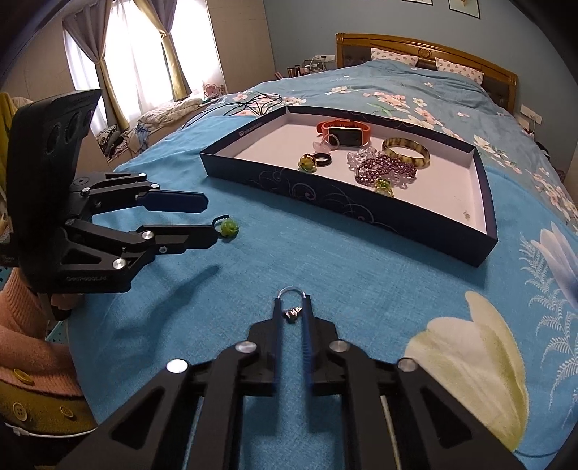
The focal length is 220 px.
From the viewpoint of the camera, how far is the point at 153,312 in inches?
5.42

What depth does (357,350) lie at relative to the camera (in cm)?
7.6

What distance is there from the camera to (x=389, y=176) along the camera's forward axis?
7.47 inches

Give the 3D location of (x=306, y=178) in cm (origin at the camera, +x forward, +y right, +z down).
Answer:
(16.8, 1.3, -5.6)

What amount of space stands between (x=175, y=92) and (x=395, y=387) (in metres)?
2.773

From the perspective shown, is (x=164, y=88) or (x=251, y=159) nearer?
(x=251, y=159)

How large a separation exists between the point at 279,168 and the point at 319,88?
0.957m

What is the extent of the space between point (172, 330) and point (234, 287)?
0.178 feet

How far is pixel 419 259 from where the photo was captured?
14.0 cm

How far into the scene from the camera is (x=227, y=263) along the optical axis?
15.9cm

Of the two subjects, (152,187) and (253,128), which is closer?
(152,187)

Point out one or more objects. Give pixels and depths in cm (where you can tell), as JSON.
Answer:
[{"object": "dark blue tray", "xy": [325, 203], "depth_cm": 17.7}, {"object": "green stone", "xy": [229, 227], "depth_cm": 17.2}, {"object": "silver ring", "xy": [292, 291]}]

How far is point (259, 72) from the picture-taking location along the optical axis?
6.754ft

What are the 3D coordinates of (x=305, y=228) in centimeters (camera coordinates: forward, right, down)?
(17.2, 1.2, -1.7)

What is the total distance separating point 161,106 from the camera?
1.723 meters

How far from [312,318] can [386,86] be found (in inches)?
39.26

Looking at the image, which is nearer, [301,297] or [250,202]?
[301,297]

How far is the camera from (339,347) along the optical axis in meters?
0.077
